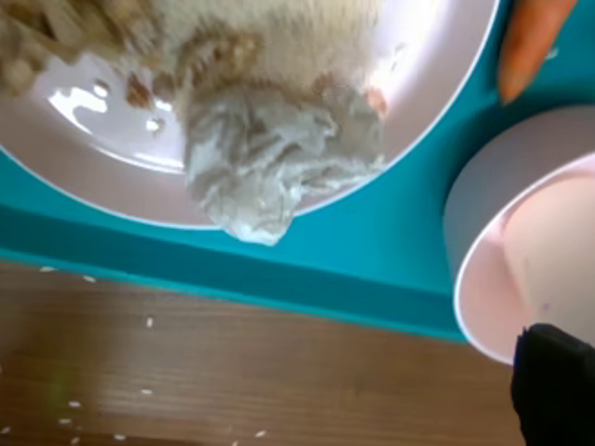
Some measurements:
Question: I need the distance from the fingertips to the plate located at <91, 144>. In cm, please.
Answer: 14.9 centimetres.

Question: I need the distance from the fingertips to the teal tray located at <358, 265>. In cm, please.
Answer: 19.6 centimetres.

